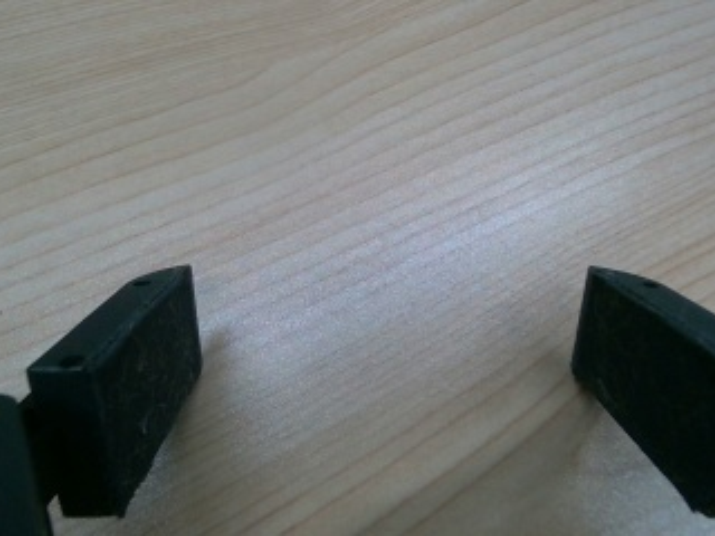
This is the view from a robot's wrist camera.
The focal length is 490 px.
Input: What is the depth value of the point at x=59, y=322? [mm] A rough figure will do. Return JSON.
Output: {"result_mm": 106}
Input: Is the point at x=640, y=396 nearer to the camera than the point at x=380, y=128, or the other way round? Return JSON.
Output: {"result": "point at x=640, y=396"}
Input: How far apart are the point at x=213, y=193 and the point at x=59, y=322 in real space, point to point? [mm] A rough figure will do. Return JSON.
Output: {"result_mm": 47}
Input: How far is the point at x=278, y=170 from me, looking through this camera? [mm] A rough figure will do. Return JSON.
Output: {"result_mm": 128}
Input: Please give distance of the point at x=380, y=128 from the point at x=278, y=170. [mm] A rough figure will do. Return JSON.
Output: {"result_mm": 32}
Input: The point at x=702, y=79 is how far from the camera? [mm] A rough figure will do. Return JSON.
Output: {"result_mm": 150}
Input: From the camera, how far is the point at x=213, y=193? [mm] A rough figure will do. Return JSON.
Output: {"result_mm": 124}
